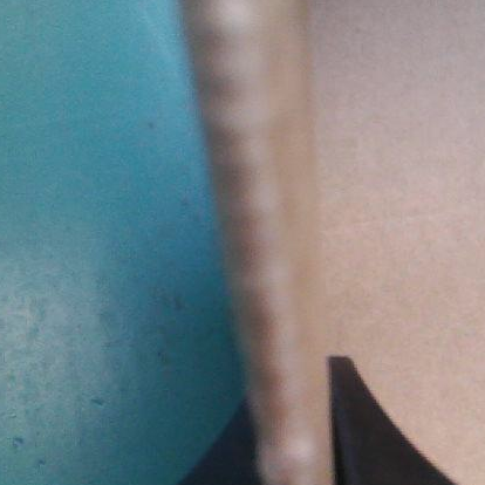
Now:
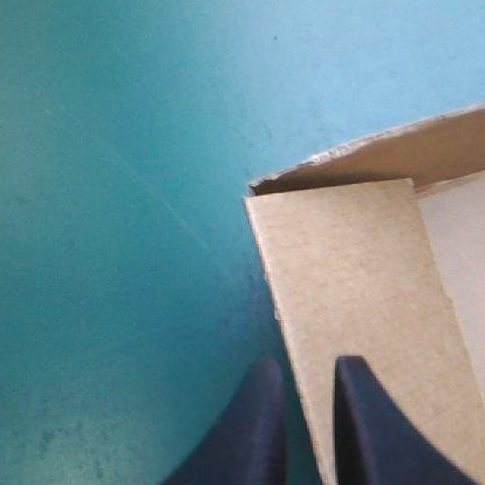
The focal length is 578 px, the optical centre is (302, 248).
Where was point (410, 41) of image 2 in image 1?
out of view
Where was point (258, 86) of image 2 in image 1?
out of view
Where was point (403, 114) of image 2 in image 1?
out of view
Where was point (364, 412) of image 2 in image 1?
on the gripper
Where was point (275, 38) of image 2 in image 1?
out of view
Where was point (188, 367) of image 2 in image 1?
[79, 180]
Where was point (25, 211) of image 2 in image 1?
out of view
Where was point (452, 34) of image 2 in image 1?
out of view
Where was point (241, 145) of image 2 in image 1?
out of view
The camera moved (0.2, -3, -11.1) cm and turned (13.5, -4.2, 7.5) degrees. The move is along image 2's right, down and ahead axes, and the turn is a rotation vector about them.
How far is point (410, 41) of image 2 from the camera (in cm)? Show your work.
Same point in image 1: out of view, so can't triangulate
Depth by eye ~ 32.3 cm
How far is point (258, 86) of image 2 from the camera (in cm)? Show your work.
Same point in image 1: out of view, so can't triangulate
Depth by eye ~ 32.5 cm
